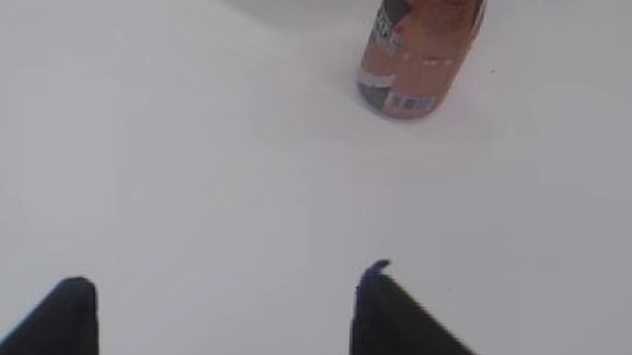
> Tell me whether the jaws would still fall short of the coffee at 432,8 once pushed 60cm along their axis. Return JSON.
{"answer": false}
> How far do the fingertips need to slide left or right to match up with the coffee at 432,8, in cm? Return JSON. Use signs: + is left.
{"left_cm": -11.6}
